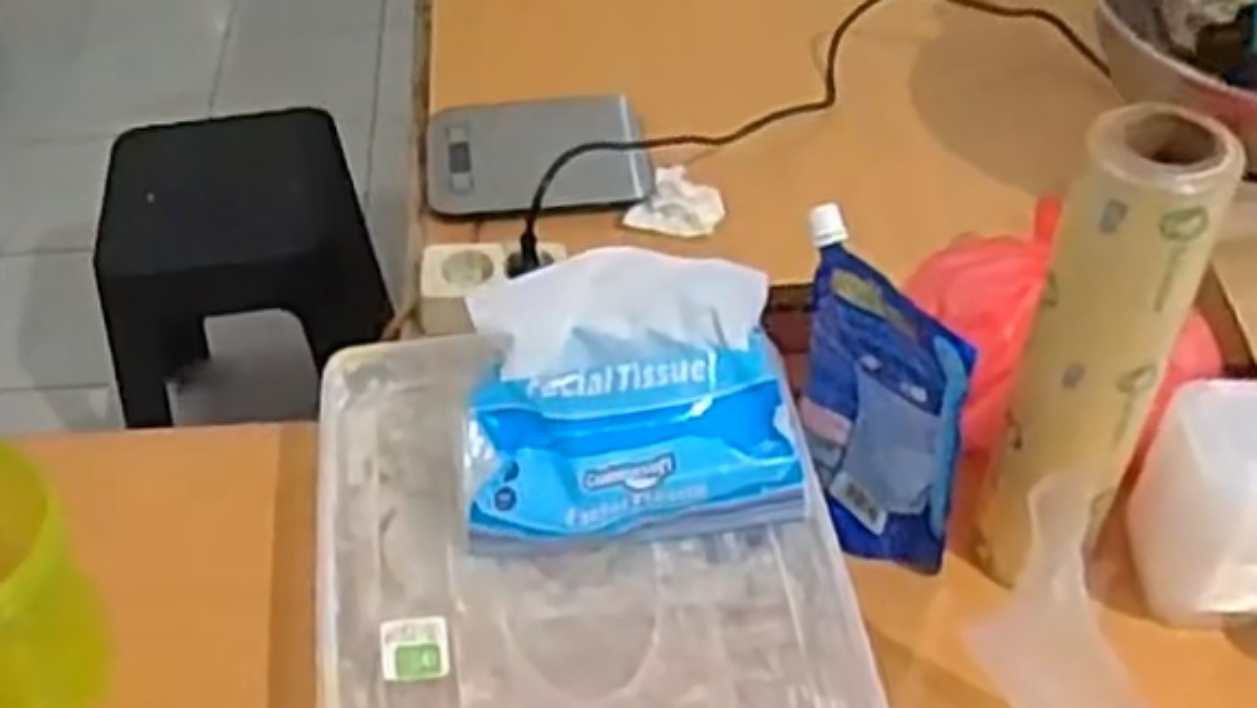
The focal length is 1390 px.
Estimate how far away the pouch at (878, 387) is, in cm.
78.2
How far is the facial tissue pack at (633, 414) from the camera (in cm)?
77.3
